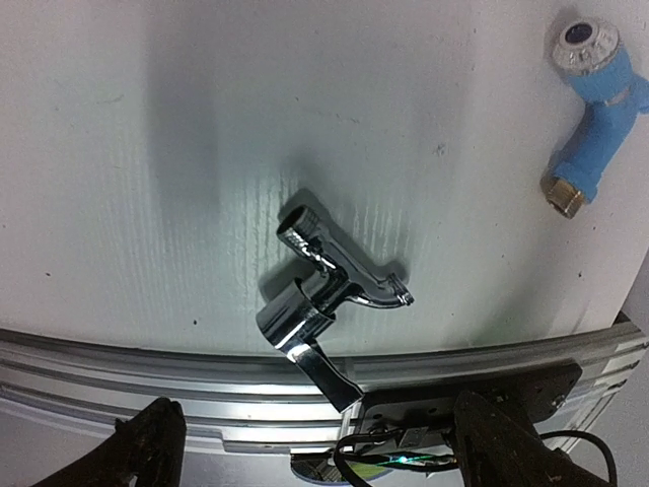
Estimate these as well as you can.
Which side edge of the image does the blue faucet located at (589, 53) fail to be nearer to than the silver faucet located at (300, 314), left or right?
left

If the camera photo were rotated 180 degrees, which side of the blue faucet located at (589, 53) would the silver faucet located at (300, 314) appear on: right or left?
right

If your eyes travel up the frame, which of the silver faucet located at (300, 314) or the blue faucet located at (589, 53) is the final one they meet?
the blue faucet

